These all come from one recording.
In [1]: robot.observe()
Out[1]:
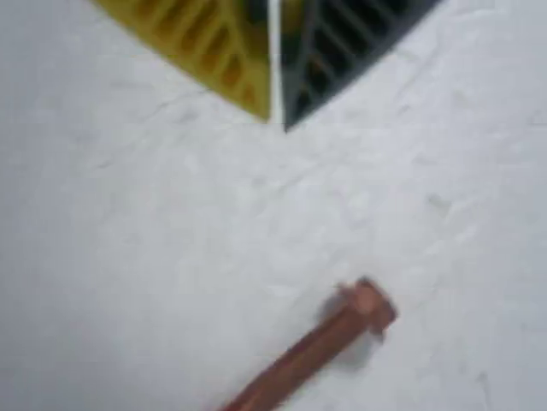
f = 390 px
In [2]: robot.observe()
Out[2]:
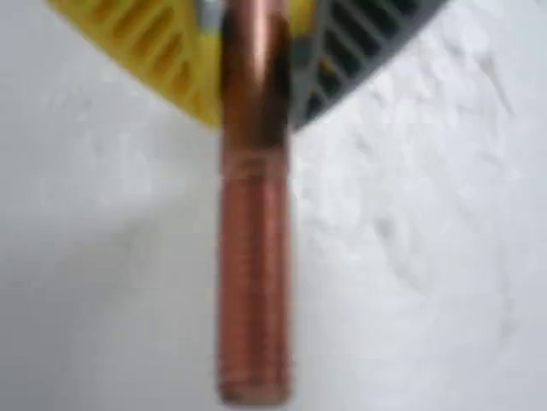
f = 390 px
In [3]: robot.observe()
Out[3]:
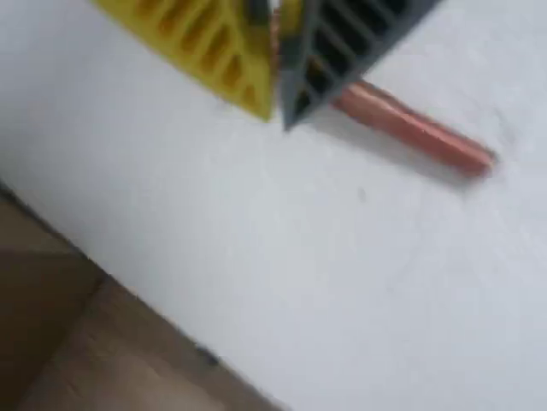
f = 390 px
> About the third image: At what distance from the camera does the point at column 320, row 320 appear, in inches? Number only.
8.3
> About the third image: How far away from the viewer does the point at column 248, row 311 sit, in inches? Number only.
8.1
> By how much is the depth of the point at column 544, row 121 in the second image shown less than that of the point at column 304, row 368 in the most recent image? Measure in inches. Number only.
3.3
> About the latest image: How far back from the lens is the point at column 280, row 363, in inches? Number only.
8.2
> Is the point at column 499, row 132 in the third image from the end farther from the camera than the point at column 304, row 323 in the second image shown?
yes
